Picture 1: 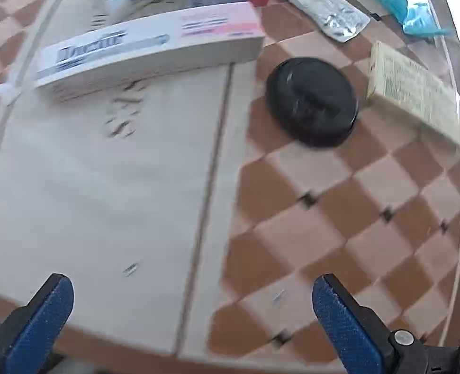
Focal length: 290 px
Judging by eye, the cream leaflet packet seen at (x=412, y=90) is 10.7 inches from the camera.
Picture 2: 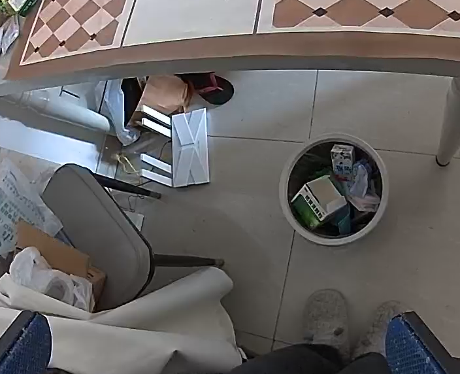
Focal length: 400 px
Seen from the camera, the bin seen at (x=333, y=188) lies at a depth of 37.4 inches.
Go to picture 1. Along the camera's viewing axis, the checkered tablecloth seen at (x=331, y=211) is 9.7 inches out.
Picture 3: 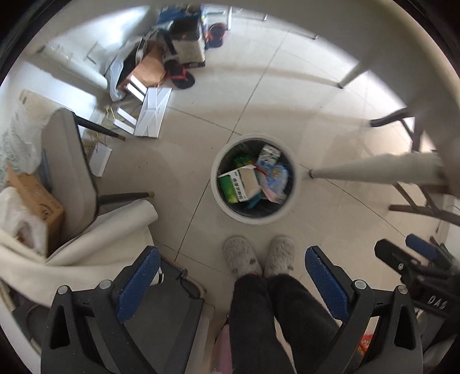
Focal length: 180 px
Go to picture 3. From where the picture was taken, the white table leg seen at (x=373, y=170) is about 13.5 inches away.
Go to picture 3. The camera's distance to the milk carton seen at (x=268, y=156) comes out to 20.3 inches.
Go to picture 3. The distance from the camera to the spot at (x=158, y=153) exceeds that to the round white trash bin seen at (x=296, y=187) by 10.8 inches.
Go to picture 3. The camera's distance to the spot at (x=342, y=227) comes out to 31.2 inches.
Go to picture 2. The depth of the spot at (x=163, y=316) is 37.9 inches.
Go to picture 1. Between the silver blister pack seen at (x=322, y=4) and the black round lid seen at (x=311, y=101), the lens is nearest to the black round lid.
